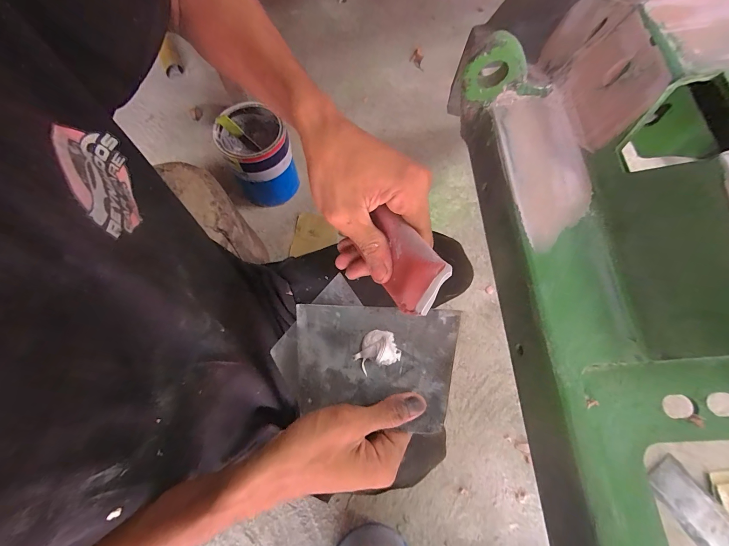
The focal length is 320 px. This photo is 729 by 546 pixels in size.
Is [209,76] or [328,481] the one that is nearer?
[328,481]

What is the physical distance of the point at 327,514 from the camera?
64.5 centimetres

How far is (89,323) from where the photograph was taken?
0.646 feet

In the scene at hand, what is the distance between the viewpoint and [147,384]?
0.797ft

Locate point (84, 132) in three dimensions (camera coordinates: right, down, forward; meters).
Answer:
(-0.202, -0.101, 0.228)

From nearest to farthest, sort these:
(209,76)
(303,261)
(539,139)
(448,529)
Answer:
(539,139) < (303,261) < (448,529) < (209,76)

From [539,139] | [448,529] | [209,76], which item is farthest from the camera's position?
[209,76]

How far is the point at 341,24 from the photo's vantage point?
1.241 metres

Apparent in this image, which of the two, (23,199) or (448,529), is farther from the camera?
(448,529)

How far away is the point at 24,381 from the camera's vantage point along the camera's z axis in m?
0.161

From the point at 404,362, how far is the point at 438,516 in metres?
0.600

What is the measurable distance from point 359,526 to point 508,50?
2.644ft

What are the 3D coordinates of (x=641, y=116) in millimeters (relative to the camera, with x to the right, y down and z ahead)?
(189, -107, 217)

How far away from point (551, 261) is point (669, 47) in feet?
0.509

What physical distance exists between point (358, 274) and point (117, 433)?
20.0 centimetres

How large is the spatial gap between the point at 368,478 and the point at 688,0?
1.294ft

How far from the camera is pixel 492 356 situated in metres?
0.755

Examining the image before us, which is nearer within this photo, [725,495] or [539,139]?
[539,139]

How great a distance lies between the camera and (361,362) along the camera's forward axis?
267 millimetres

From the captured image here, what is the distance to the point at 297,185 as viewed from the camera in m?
0.901

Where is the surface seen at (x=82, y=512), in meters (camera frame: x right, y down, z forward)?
(-0.168, 0.143, 0.189)

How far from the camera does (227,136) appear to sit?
2.700ft

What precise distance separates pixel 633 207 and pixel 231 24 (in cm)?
35.1
